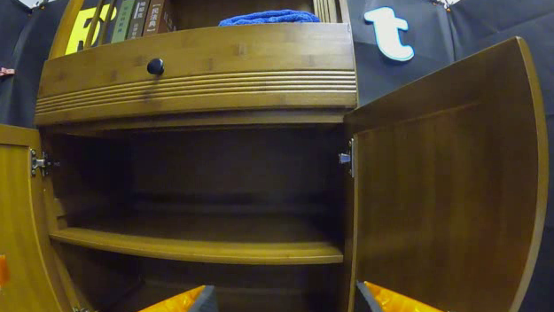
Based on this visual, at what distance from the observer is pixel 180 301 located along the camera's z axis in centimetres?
12.7

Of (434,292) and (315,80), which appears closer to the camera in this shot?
(434,292)

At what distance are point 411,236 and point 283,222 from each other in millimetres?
413

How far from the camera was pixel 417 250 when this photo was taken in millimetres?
212

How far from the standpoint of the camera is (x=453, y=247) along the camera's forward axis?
0.162 metres

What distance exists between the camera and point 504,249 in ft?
0.368

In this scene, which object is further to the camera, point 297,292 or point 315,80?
point 297,292

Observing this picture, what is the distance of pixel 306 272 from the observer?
0.761 metres

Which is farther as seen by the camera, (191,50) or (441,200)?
(191,50)

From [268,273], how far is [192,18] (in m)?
0.894

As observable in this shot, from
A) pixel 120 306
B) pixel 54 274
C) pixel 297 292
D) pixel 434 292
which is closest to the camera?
pixel 434 292

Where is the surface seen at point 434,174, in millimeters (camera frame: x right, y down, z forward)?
(120, 15, 194)

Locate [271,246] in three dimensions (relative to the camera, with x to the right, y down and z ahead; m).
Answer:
(-0.009, 0.170, 0.449)

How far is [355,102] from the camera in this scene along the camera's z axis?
37.2cm

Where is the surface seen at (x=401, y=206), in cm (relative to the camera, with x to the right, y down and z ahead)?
(11.8, 5.4, 24.9)

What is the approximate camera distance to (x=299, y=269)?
76.2cm

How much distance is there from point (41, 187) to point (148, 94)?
299 mm

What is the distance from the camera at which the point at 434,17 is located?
40.19 inches

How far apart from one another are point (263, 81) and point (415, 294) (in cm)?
33.9

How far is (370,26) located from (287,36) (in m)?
0.807

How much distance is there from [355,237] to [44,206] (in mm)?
545

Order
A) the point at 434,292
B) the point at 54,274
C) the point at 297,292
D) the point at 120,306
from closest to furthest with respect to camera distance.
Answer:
the point at 434,292
the point at 54,274
the point at 120,306
the point at 297,292

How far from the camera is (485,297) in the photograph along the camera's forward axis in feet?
0.388
